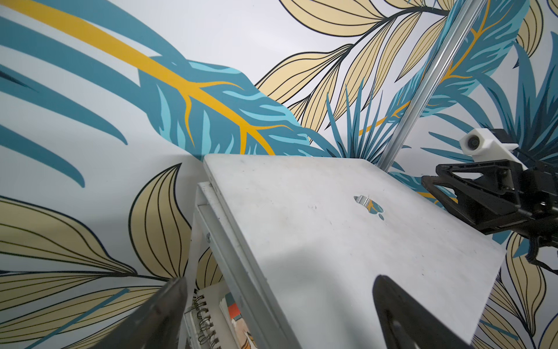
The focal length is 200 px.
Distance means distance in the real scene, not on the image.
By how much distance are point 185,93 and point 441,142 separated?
655 millimetres

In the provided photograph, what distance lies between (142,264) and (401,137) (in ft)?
2.323

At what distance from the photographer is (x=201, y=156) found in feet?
0.878

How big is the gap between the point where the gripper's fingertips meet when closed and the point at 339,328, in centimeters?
3.9

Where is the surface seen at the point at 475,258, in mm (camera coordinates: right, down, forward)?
(194, 78, 192)

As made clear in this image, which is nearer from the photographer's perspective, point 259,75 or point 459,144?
point 259,75

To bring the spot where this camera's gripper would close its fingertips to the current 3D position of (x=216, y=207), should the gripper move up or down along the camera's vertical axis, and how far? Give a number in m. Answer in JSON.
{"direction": "up", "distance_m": 0.026}

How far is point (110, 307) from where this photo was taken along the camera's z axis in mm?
289

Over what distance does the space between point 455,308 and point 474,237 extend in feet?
0.485

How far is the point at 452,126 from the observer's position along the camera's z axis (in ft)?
1.742

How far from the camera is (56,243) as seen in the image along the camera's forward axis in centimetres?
21.0

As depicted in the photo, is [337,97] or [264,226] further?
[337,97]

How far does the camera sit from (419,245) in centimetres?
18.0

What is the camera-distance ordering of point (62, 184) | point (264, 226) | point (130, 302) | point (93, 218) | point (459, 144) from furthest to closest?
1. point (459, 144)
2. point (130, 302)
3. point (93, 218)
4. point (62, 184)
5. point (264, 226)

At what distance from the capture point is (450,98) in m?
0.534

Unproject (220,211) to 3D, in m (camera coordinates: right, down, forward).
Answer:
(-0.045, 0.027, 0.151)

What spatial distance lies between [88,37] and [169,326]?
209mm

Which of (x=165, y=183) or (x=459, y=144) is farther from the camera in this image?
(x=459, y=144)

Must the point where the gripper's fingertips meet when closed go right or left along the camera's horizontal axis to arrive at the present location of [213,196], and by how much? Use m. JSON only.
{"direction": "left", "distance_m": 0.054}

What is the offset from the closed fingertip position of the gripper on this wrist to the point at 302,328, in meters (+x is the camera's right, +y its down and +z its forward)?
(0.012, 0.022, 0.003)

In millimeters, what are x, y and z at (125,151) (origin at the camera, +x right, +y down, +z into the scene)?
(-165, -22, 210)

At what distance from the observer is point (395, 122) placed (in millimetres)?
592

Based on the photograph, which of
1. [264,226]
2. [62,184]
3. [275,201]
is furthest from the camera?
[62,184]

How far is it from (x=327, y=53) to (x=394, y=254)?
0.292m

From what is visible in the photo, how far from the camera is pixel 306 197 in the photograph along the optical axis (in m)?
0.187

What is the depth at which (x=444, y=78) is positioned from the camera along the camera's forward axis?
540 millimetres

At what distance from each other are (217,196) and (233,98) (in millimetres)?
147
